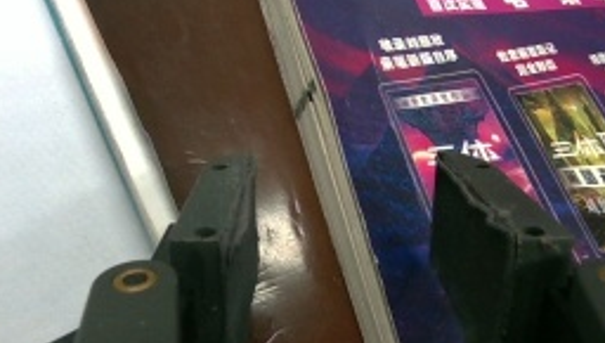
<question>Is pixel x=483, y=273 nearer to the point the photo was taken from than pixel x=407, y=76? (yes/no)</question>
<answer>yes</answer>
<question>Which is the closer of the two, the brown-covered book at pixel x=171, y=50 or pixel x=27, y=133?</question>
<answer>pixel x=27, y=133</answer>
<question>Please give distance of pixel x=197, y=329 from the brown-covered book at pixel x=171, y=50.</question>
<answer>approx. 87 mm</answer>
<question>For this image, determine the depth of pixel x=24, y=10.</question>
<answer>approx. 131 mm</answer>
